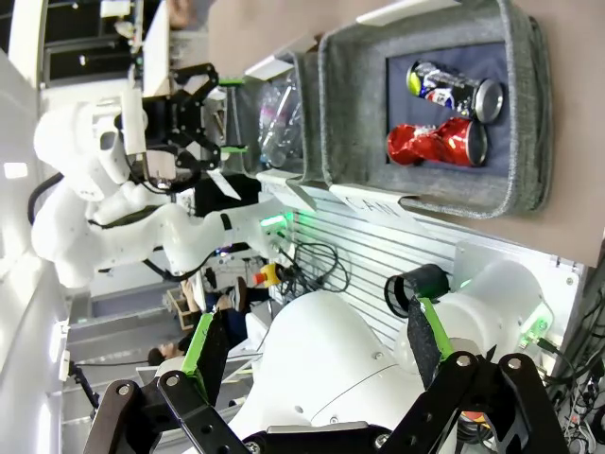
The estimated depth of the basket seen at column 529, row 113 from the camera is 257 millimeters.
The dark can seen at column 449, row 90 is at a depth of 351 millimeters.
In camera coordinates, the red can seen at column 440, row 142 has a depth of 377 millimeters.
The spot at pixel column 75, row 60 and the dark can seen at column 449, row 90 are 5166 millimeters apart.
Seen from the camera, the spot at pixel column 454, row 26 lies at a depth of 332 millimeters.
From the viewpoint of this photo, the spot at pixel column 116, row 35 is 3688 millimeters away.
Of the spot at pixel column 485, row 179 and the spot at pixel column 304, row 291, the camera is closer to the spot at pixel column 485, row 179.
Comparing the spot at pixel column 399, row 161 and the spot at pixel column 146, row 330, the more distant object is the spot at pixel column 146, row 330.
